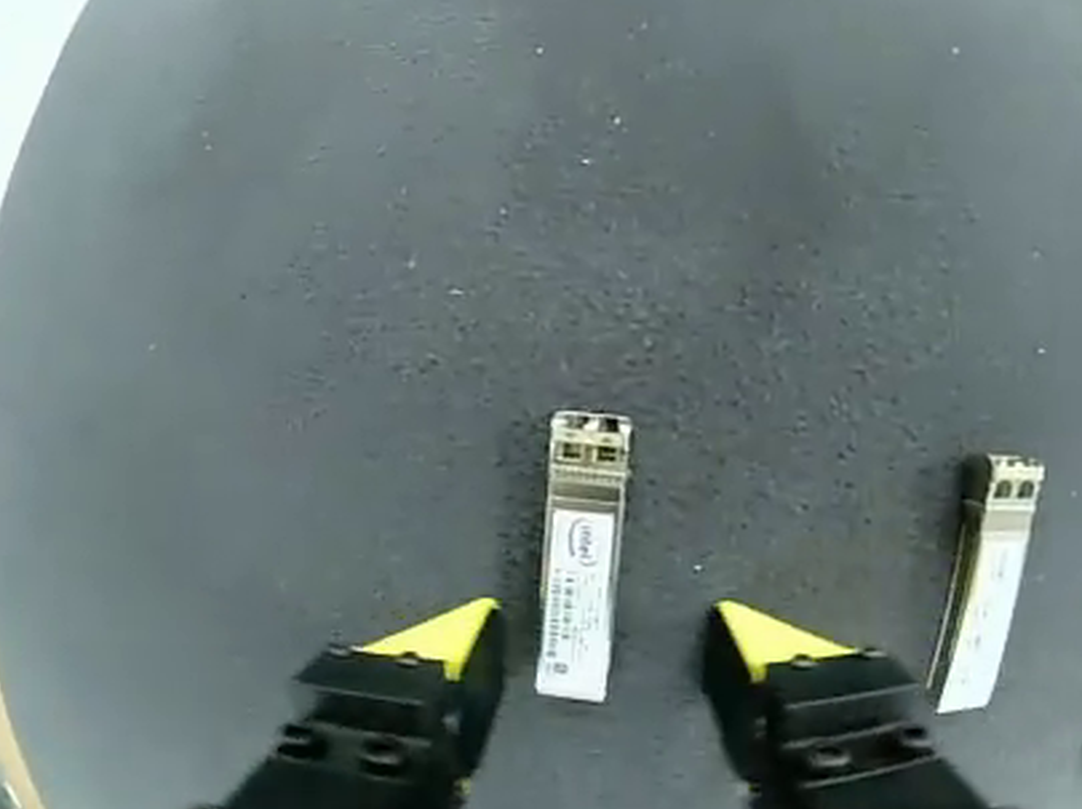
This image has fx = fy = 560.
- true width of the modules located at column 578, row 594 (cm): 1.4
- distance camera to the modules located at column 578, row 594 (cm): 10.1
